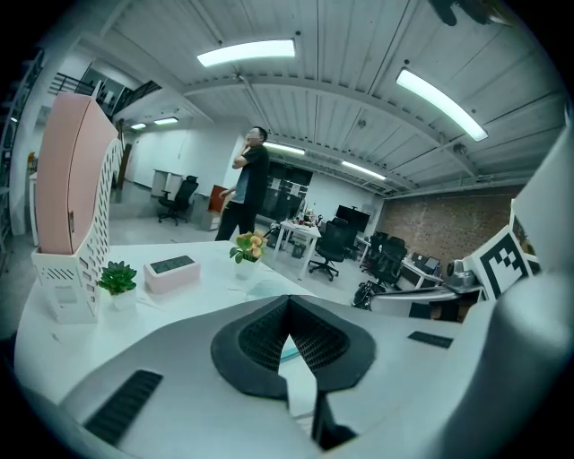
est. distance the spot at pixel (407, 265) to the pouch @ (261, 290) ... 2.8 m
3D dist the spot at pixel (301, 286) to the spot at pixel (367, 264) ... 2.6 m
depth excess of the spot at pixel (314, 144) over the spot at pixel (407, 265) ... 1.3 m
